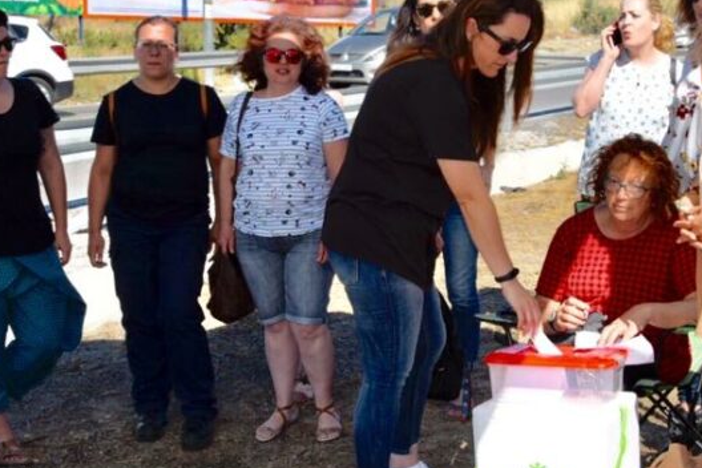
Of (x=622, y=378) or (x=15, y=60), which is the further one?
(x=15, y=60)

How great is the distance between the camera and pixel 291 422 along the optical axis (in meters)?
4.50

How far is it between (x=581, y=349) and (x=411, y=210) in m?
0.64

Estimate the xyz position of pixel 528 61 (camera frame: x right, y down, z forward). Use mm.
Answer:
(501, -486, 3207)

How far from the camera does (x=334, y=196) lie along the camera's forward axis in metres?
3.32

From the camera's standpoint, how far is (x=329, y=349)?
4.32 meters

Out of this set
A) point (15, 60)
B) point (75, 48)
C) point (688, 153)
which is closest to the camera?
point (688, 153)

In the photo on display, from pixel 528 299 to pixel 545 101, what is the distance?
1405 cm

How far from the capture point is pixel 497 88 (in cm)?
323

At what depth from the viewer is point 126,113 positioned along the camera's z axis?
4212 millimetres

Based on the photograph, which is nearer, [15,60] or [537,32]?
[537,32]

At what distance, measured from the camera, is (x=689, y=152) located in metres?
4.24

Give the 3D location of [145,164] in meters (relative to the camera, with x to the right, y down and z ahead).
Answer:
(-0.75, -0.25, 4.20)

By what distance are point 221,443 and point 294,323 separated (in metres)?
0.57

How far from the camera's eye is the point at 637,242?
364 centimetres

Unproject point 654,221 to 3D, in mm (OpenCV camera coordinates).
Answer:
(982, -41, 3658)

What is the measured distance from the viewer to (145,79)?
13.9 ft

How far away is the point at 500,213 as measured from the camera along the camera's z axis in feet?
28.0

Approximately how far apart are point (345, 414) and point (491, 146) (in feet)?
5.47

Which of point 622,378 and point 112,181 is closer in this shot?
point 622,378

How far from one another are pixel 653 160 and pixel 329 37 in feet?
102

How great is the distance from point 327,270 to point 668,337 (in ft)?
4.01

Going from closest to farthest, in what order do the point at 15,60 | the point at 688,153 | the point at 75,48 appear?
the point at 688,153
the point at 15,60
the point at 75,48
